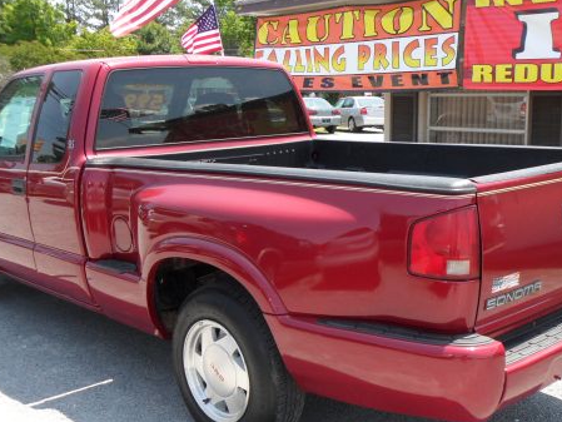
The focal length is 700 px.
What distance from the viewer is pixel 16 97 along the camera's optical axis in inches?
203

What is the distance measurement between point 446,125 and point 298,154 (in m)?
5.12

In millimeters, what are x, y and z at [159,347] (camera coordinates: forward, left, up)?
(4936, 860, -966)

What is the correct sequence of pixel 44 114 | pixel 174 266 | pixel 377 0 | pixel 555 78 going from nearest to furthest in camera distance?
pixel 174 266, pixel 44 114, pixel 555 78, pixel 377 0

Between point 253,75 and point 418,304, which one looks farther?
point 253,75

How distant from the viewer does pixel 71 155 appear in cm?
430

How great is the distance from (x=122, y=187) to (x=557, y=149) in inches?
96.4

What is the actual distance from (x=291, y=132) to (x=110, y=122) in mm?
1432

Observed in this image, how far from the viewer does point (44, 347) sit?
493 cm

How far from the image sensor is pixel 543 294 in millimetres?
3039

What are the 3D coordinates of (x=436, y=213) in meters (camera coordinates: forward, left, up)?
(2.58, -0.57, -0.01)

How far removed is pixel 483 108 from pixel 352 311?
7.17 meters

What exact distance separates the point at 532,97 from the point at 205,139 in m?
5.35

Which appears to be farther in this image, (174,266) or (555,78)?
(555,78)

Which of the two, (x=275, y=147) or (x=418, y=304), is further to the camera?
(x=275, y=147)

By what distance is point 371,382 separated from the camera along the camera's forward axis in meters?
2.76

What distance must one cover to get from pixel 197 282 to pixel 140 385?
2.64ft

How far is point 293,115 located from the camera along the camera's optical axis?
17.5 ft

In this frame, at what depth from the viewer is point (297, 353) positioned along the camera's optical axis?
2.98m

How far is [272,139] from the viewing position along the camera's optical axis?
5.14m

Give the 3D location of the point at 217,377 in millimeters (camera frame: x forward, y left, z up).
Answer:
(3479, 320, -833)

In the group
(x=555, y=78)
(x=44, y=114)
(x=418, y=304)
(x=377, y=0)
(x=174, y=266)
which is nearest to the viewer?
(x=418, y=304)

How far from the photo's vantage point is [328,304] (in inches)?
113
